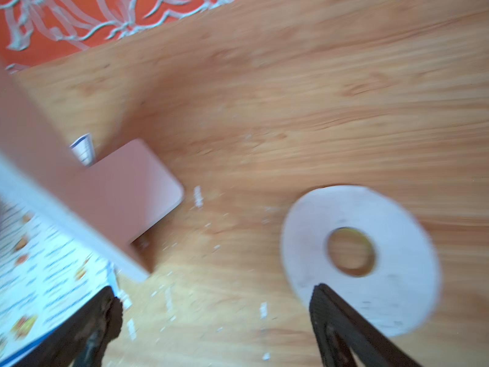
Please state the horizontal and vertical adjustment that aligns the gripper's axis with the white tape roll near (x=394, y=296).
It's 151 mm right and 73 mm down.
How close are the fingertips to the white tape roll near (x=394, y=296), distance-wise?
176 mm, roughly.
